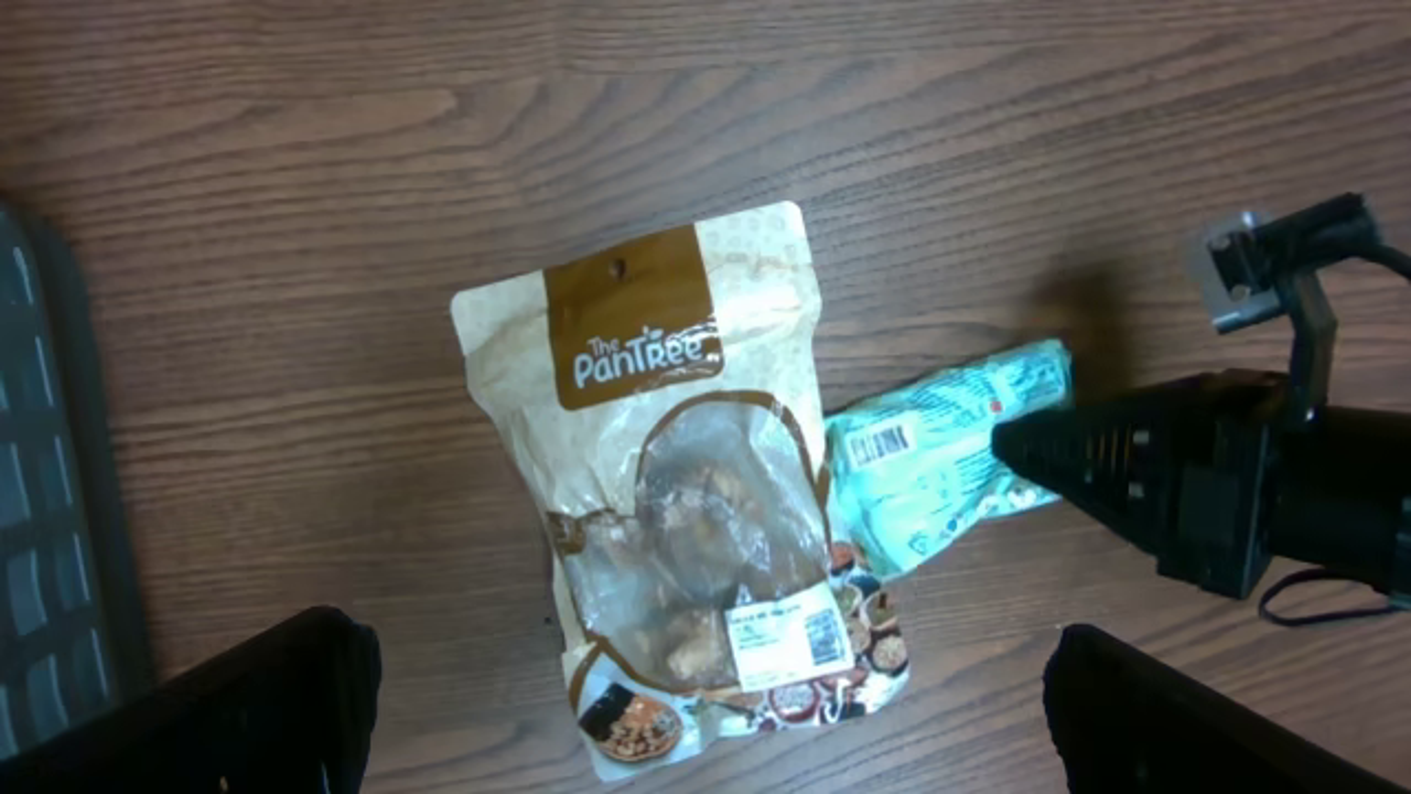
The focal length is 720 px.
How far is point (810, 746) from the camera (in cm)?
34.8
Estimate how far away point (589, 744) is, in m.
0.311
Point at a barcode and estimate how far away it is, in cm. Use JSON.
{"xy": [880, 444], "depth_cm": 31.9}
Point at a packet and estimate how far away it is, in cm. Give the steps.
Position in the image: (938, 451)
Edge pixels: (922, 377), (976, 524)
Size in the image = √((976 - 922)² + (524 - 377)²) = 157 px
Actual size ≈ 7.0 cm
Depth = focal length × actual size / size in the image = 720 × 7.0 / 157 = 32.1 cm
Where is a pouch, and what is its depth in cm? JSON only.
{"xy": [686, 486], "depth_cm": 30.0}
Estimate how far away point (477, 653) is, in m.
0.327
